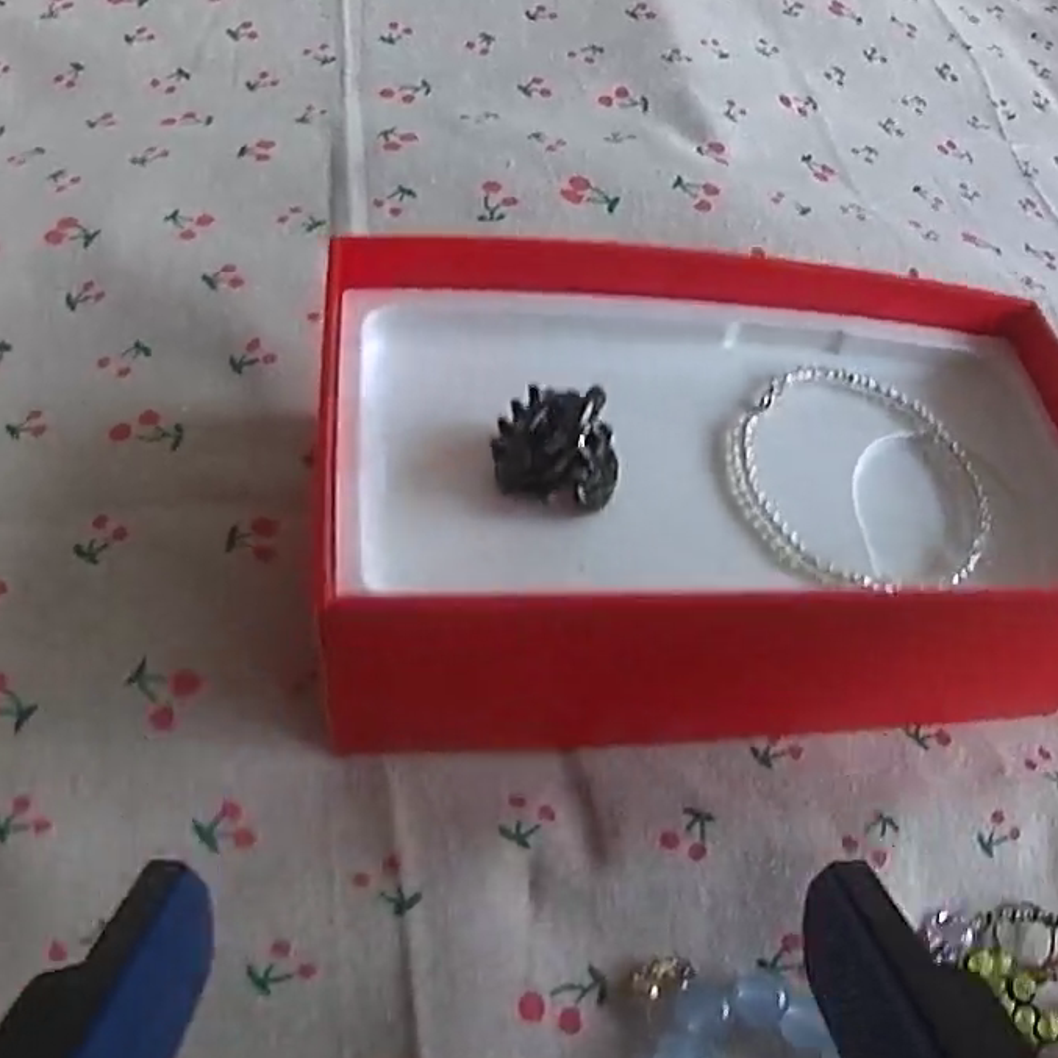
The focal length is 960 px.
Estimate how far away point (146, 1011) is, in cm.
8.9
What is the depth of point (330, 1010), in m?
0.161
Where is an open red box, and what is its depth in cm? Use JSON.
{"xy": [699, 669], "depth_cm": 17.1}
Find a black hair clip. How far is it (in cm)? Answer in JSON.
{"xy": [554, 450], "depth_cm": 17.6}
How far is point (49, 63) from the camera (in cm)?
28.9
